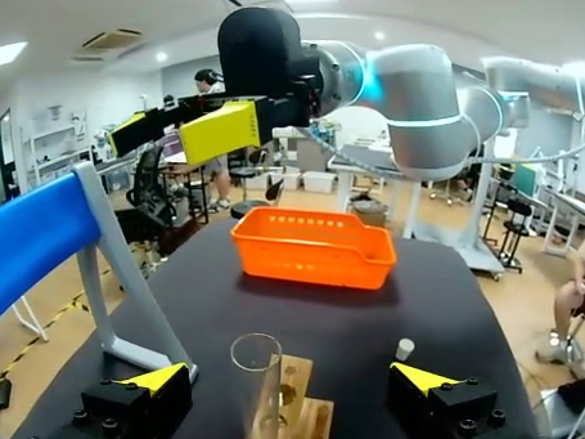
<question>How far away does the spot at column 369, row 164 sit from the point where this was shot?</question>
<answer>about 67.6 inches</answer>
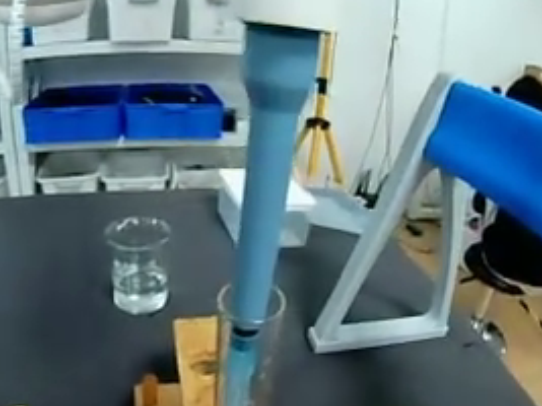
<question>How far away does the spot at column 540, row 220 sit from the point where this was shot?</question>
<answer>about 8.6 inches</answer>
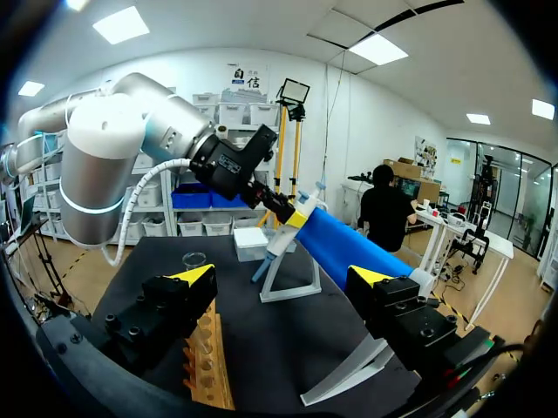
<question>How far away does the spot at column 369, row 336 sit from the point where this was shot?</question>
<answer>about 5.1 inches</answer>
